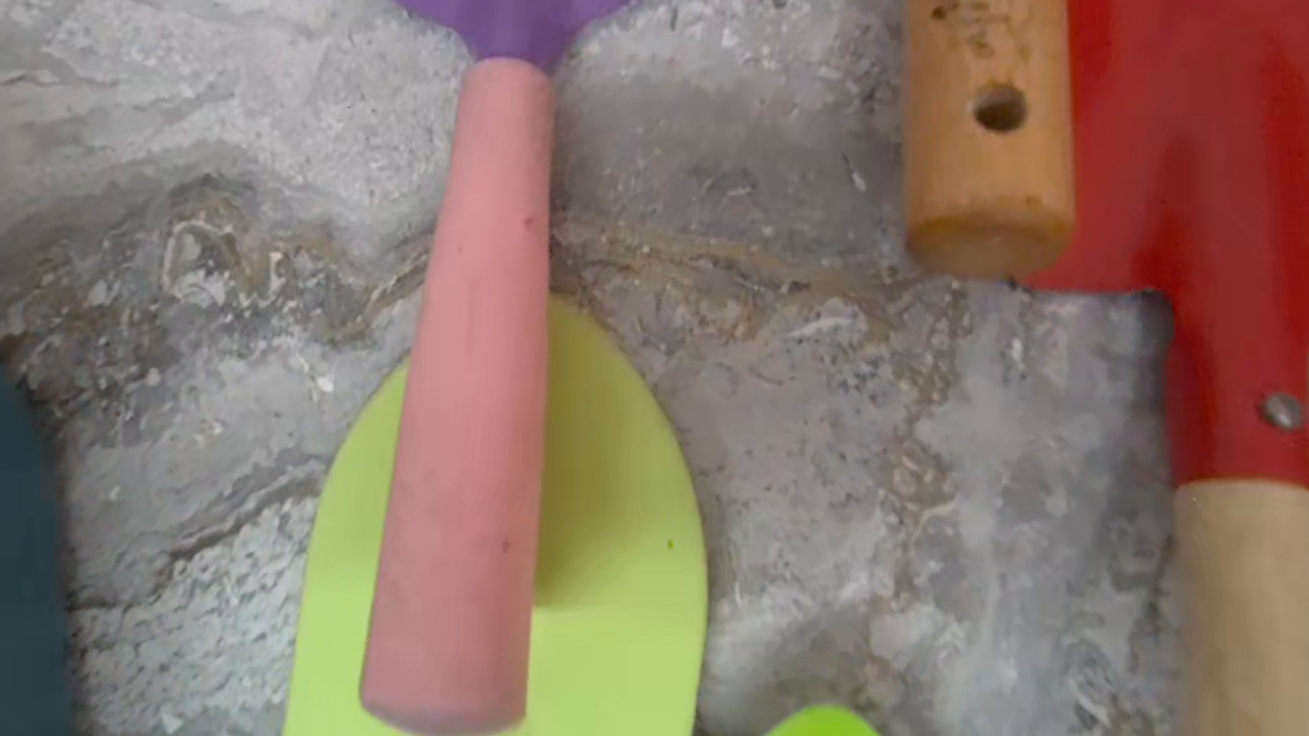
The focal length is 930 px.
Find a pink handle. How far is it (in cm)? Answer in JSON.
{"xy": [462, 512], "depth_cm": 14.0}
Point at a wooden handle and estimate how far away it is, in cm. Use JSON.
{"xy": [988, 143], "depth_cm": 12.6}
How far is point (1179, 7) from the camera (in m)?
0.146
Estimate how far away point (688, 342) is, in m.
0.168
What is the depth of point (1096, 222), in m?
0.150
